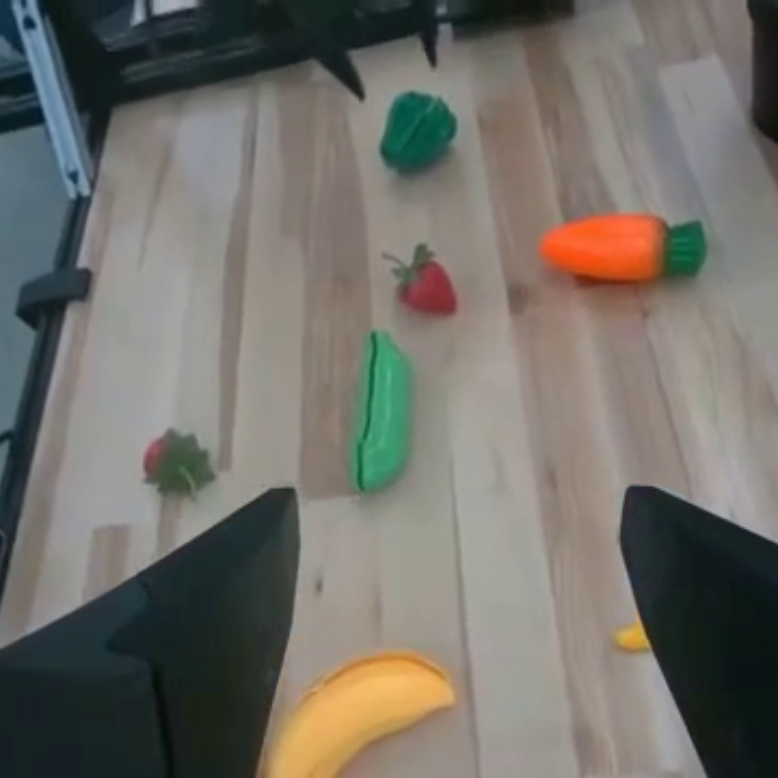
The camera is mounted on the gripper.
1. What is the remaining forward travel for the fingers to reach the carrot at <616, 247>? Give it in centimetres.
31.2 cm
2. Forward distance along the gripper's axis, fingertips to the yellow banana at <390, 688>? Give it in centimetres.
15.6 cm
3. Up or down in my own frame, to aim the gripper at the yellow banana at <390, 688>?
Down
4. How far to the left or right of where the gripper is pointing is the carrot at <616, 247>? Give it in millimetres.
Right: 116 mm
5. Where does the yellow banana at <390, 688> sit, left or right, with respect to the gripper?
Left
